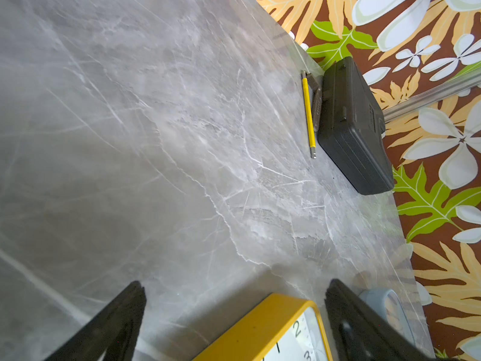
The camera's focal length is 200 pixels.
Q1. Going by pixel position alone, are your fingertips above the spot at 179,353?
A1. Yes.

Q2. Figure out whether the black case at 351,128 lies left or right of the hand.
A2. Right.

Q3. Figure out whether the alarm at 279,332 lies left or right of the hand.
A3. Right.

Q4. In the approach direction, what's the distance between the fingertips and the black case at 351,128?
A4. ~270 mm.

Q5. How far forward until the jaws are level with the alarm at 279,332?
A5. ~24 mm.

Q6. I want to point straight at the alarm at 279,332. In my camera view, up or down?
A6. Down.

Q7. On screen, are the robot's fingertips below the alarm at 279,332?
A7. No.

